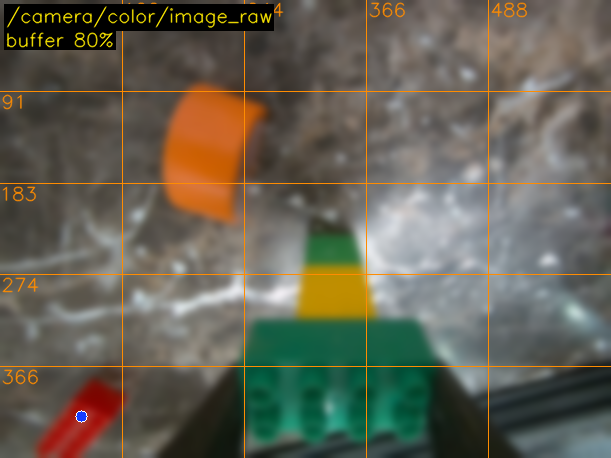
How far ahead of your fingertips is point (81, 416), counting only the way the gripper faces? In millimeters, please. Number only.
49
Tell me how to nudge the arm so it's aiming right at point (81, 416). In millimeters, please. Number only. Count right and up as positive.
-190, -115
